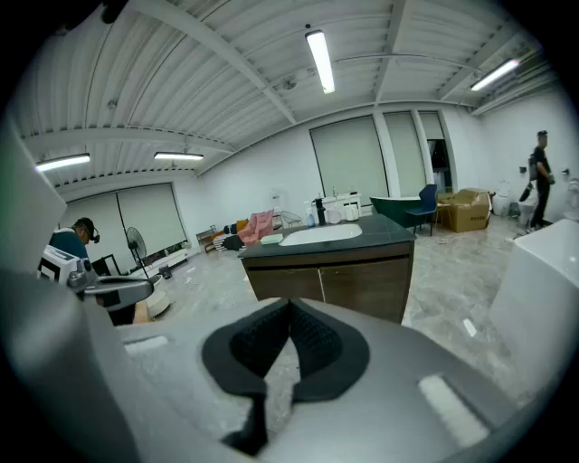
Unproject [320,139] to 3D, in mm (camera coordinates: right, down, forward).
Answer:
(718, -2279, 2942)

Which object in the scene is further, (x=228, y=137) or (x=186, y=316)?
(x=228, y=137)

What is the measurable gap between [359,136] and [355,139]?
0.148m

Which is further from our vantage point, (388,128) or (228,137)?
(228,137)

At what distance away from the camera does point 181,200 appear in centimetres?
368.7

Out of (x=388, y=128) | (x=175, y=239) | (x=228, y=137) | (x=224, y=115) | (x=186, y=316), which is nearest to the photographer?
(x=186, y=316)

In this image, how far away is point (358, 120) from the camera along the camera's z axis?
252.8cm

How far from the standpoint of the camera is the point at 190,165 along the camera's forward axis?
364.2cm

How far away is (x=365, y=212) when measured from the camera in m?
2.948

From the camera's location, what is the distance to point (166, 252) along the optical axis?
318.4cm

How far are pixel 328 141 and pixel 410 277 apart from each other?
11.345 ft

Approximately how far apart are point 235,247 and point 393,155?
4534 millimetres

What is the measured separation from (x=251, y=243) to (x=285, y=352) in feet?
6.338

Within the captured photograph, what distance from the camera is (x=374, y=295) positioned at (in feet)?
1.683

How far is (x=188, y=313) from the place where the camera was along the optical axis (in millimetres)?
1316

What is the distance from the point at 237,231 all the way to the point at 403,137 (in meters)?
5.081

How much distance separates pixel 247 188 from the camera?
12.377 feet

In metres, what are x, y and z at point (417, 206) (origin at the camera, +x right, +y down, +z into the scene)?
(2.175, -0.445, 1.842)

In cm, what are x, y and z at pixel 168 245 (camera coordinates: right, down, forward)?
(-375.4, 40.3, 334.5)

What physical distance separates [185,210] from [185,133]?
260.2 centimetres

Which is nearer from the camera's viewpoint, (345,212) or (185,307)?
(345,212)

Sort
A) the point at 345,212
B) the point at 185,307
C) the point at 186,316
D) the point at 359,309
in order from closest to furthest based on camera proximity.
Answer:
the point at 359,309, the point at 345,212, the point at 186,316, the point at 185,307

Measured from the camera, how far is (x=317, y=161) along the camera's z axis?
10.076 ft
